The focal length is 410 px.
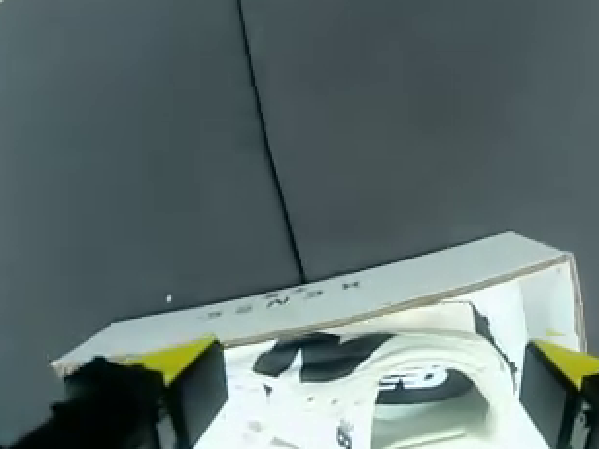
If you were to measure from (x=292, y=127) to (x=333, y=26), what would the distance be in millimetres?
91

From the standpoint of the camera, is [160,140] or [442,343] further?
[160,140]

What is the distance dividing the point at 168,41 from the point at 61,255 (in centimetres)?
23.2

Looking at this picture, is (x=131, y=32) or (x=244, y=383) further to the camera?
(x=131, y=32)

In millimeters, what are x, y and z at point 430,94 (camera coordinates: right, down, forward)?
(102, -104, 302)

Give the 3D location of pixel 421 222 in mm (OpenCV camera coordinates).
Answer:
(96, -1, 315)

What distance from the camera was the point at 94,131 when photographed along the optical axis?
13.67 inches

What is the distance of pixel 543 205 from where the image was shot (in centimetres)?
29.8

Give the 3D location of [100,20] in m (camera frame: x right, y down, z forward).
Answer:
(-0.206, -0.194, 0.336)

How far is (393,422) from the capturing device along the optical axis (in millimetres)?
259

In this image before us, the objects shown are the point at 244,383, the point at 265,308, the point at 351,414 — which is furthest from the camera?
the point at 265,308

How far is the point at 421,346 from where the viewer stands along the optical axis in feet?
0.738

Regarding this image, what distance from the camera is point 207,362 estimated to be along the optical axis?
11.0 centimetres

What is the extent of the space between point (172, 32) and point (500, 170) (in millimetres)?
309

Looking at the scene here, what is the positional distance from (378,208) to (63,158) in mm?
306

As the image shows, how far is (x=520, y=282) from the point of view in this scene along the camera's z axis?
21.1 centimetres

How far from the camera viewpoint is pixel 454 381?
0.281 meters

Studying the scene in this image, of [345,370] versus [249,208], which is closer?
[345,370]

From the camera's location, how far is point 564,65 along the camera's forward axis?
281 mm

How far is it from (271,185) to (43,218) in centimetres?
25.0

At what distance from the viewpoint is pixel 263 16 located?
31.4cm

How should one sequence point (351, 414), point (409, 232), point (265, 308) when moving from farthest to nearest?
point (409, 232) → point (265, 308) → point (351, 414)

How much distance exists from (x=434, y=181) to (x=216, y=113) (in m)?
0.186
